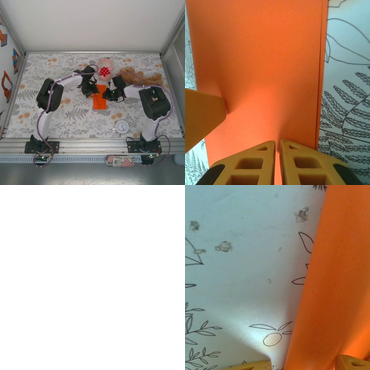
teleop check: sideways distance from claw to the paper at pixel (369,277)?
30 millimeters to the right
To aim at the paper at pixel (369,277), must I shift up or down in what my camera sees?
Up
